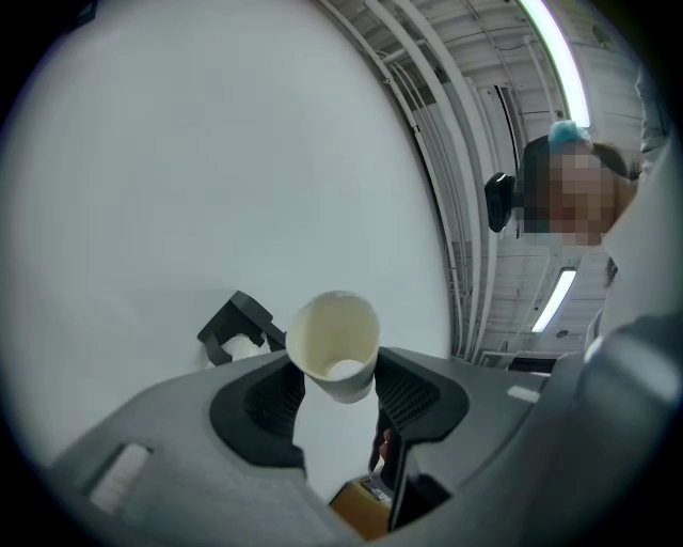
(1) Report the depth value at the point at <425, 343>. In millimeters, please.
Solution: ~1095 millimeters
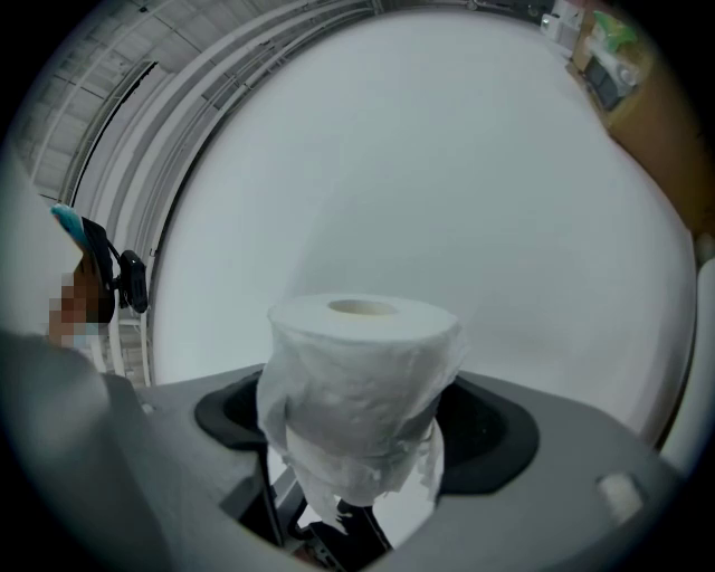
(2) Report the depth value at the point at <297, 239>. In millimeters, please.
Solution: ~320 millimeters
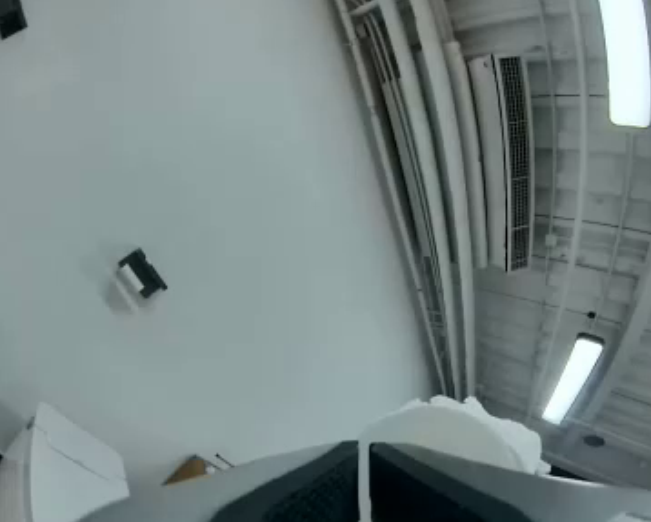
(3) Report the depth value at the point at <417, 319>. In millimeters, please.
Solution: ~2497 millimeters
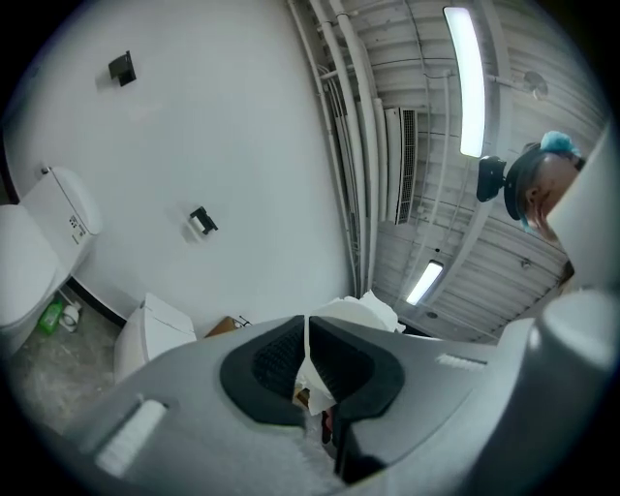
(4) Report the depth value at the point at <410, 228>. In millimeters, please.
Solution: ~1958 millimeters
